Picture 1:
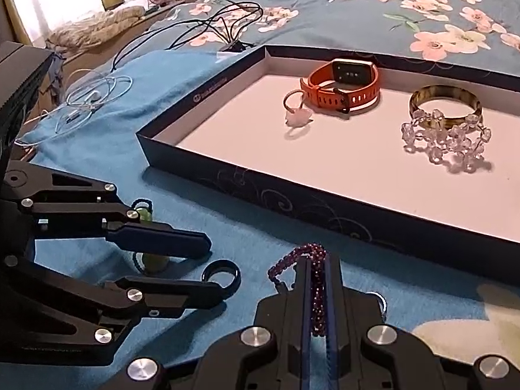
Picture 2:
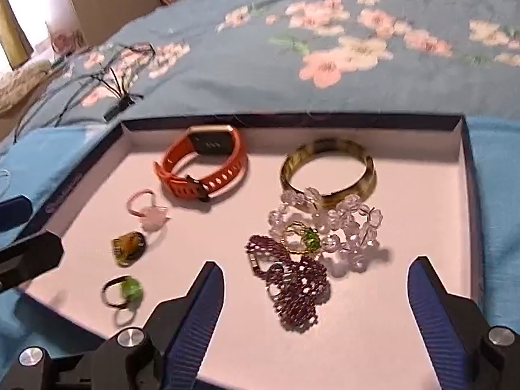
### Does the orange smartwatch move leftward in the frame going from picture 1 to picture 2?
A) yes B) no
A

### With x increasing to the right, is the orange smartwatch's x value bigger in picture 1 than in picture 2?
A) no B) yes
B

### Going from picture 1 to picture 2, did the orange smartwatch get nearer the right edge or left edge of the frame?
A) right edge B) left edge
B

